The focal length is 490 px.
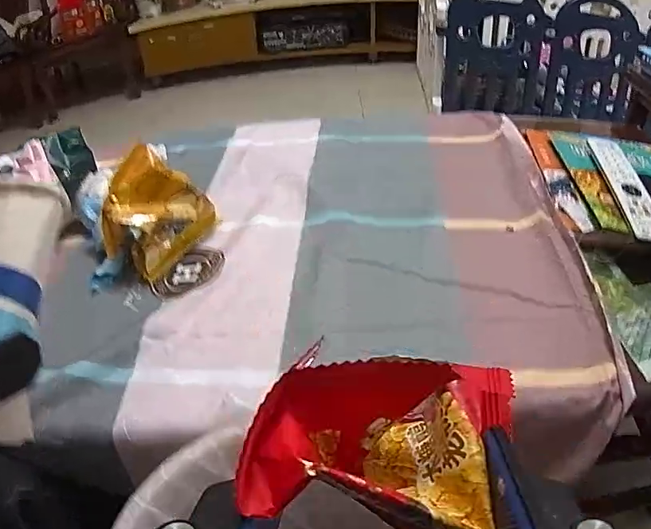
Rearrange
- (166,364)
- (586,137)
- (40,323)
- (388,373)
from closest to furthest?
(388,373)
(166,364)
(40,323)
(586,137)

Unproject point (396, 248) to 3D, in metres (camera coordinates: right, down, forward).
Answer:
(0.070, -0.017, 0.487)

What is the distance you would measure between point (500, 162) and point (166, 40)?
2220 mm

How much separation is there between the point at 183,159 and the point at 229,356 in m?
0.391

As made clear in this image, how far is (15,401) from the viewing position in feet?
0.451

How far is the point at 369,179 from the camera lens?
1.955 feet

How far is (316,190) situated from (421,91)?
1.740m

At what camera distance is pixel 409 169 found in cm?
60.8

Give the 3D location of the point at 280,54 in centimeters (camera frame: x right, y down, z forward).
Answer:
(-25.3, -108.4, 236.9)

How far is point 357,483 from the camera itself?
3.97 inches

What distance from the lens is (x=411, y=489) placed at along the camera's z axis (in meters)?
0.100

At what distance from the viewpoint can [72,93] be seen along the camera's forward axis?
8.618 feet

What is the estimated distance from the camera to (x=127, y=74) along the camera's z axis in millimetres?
2361

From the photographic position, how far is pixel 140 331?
1.412 ft

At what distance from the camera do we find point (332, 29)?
2316 millimetres

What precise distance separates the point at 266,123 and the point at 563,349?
1.850ft

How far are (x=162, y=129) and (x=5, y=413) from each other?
2.117 metres

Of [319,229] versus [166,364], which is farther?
[319,229]

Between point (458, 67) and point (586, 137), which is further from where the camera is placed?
point (458, 67)

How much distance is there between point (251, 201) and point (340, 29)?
207.7cm

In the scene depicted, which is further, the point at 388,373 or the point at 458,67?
the point at 458,67

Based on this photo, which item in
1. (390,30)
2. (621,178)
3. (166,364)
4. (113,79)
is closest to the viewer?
(166,364)

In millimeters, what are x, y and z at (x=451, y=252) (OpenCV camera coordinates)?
(124, -13, 475)
